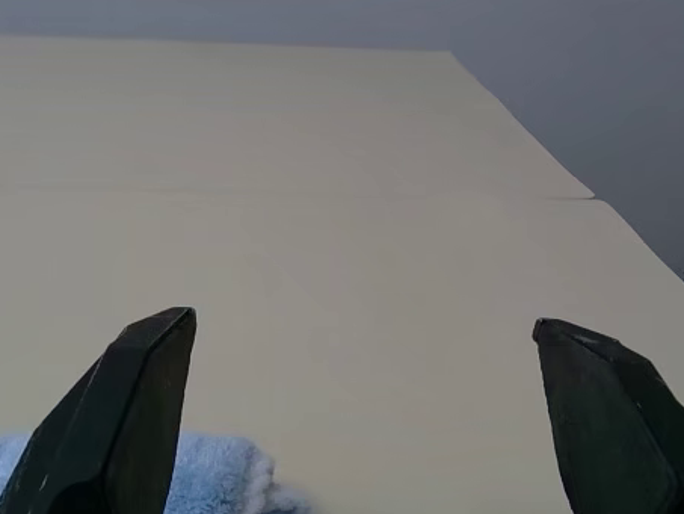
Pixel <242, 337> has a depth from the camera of 28.7 centimeters.
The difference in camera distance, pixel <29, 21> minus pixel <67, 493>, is 72.4 centimeters.
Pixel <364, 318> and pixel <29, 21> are 73.7 centimeters apart.
